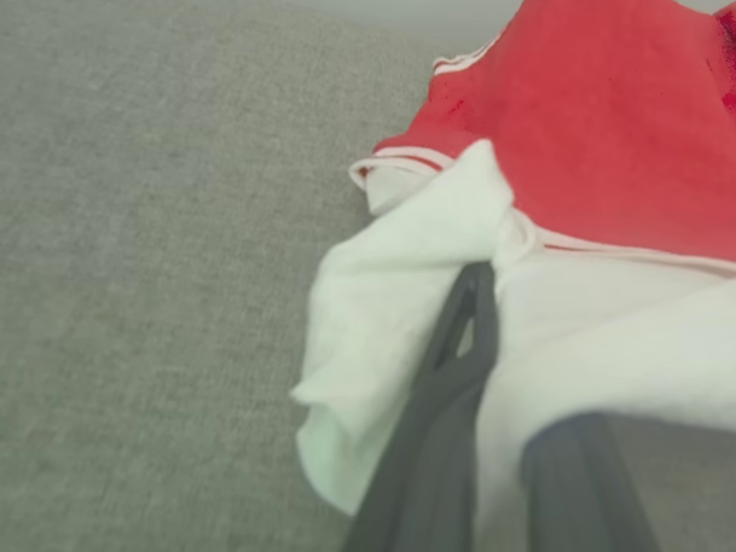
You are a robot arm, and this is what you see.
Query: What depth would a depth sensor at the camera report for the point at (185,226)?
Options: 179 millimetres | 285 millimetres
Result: 179 millimetres
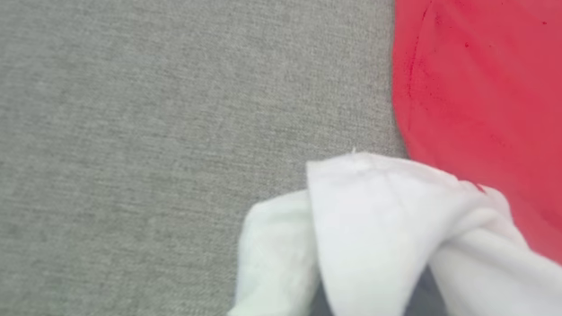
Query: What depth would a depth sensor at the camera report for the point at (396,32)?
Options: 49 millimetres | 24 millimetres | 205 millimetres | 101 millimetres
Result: 205 millimetres
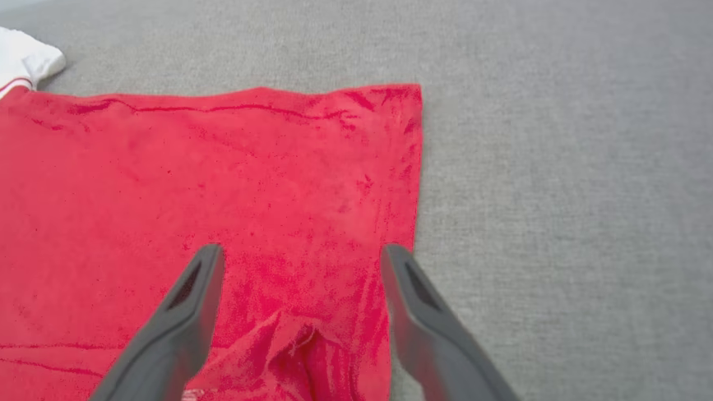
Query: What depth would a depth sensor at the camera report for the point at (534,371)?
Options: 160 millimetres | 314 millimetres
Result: 160 millimetres
